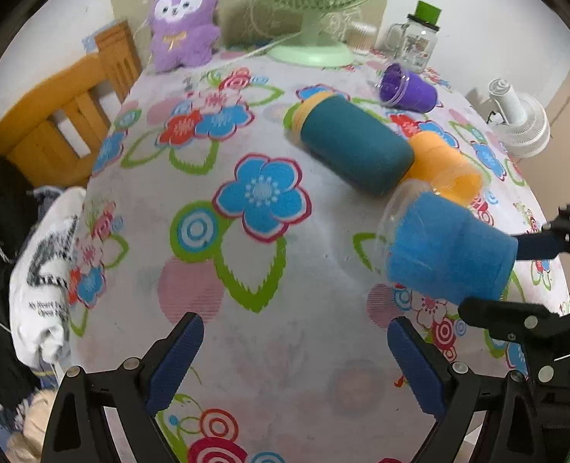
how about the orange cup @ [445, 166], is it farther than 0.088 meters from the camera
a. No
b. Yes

b

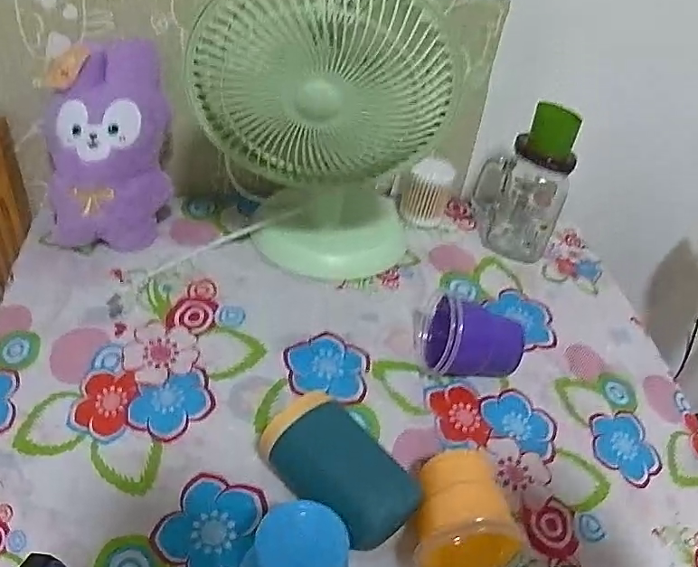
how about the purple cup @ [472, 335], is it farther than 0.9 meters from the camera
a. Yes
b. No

b

